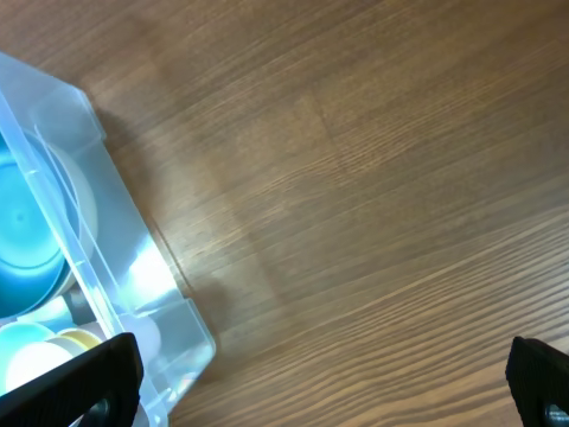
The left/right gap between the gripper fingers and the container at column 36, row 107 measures 11 inches to the left.
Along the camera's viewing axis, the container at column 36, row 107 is 14 inches out.
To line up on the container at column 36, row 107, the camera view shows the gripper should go up.
